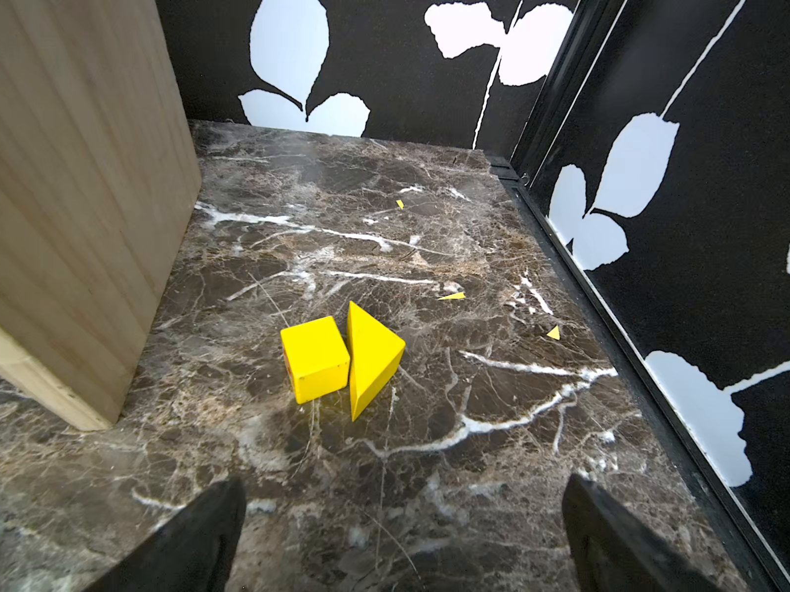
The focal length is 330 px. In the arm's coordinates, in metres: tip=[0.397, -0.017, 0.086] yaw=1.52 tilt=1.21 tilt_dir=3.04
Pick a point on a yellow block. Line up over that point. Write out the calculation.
Yellow block: at (316, 352)
Where the gripper would land: (374, 544)
Offset right in the picture ≈ -0.038 m
Offset up in the picture ≈ 0.069 m
Picture right, in the arm's axes = (cos(yaw), sin(yaw)) = (cos(1.52), sin(1.52)) = (0.051, 0.999)
Picture up, in the arm's axes = (-sin(yaw), cos(yaw)) = (-0.999, 0.051)
Move = offset right × picture right + offset up × picture up = -0.038 × (0.051, 0.999) + 0.069 × (-0.999, 0.051) = (-0.071, -0.034) m
New position = tip + move = (0.397, -0.017) + (-0.071, -0.034) = (0.326, -0.051) m
Distance to move = √((-0.071)² + (-0.034)²) = 0.079 m
Already lined up (within 0.02 m)? 0.079 ≥ 0.02, so no
